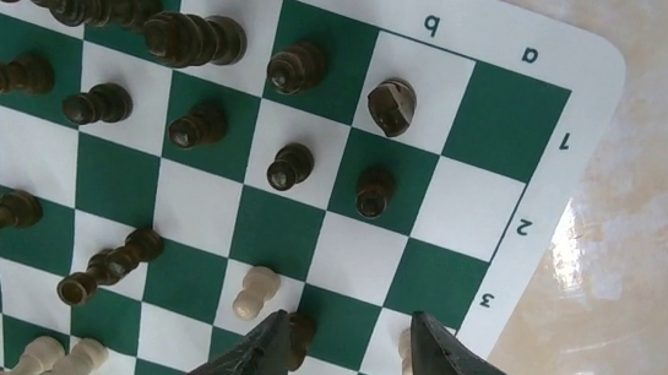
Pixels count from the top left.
Report the longest visible dimension of the dark pawn at (108,102). Report lengths in centimetres. Just the number.
2.7
